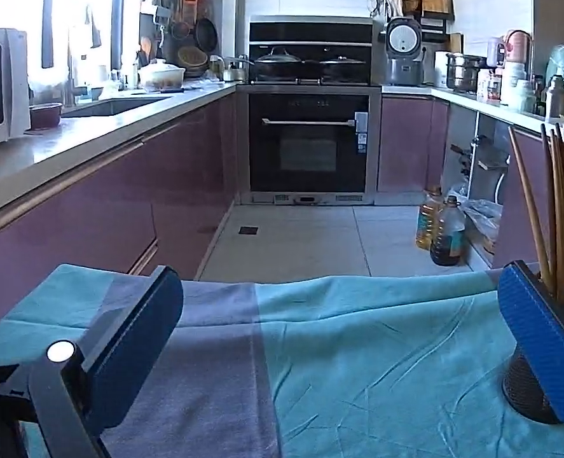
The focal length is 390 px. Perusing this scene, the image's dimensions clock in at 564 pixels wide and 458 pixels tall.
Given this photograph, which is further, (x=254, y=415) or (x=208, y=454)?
(x=254, y=415)

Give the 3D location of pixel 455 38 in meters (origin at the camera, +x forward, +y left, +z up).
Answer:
(2.313, -1.204, 1.312)

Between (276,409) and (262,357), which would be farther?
(262,357)

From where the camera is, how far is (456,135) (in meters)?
1.93

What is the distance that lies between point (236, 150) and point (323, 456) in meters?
2.29

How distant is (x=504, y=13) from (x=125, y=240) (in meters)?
2.08

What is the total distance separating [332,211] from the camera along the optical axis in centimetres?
243.9

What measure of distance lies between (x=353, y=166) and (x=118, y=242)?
1.77m

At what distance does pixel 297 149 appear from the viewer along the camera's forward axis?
2.38 m

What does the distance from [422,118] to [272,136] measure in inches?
36.98

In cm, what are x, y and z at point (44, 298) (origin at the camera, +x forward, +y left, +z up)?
(37.1, 26.2, -8.8)

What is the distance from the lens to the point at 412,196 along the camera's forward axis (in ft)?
8.10

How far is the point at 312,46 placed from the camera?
7.814 ft

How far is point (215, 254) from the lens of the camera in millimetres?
1961

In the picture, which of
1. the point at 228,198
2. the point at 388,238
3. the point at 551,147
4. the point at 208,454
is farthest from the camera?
the point at 228,198

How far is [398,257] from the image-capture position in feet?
6.24

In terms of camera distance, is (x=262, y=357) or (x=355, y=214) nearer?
(x=262, y=357)

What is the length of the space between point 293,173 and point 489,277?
210.7 cm

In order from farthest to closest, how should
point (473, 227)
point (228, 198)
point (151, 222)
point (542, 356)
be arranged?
point (228, 198) → point (473, 227) → point (151, 222) → point (542, 356)

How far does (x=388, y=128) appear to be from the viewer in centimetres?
228.2

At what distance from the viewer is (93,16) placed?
112.7 centimetres

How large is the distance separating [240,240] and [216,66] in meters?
1.23

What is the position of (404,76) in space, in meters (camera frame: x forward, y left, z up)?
(2.241, -0.759, 0.946)
